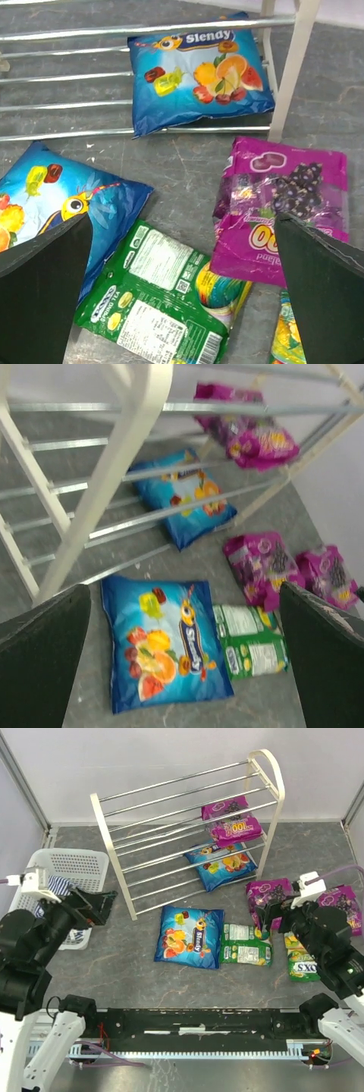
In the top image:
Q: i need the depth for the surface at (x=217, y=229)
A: 0.366 m
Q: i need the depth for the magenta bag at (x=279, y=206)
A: 0.348 m
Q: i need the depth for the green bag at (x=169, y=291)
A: 0.347 m
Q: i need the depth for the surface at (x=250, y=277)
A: 0.342 m
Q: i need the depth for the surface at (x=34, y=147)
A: 0.447 m
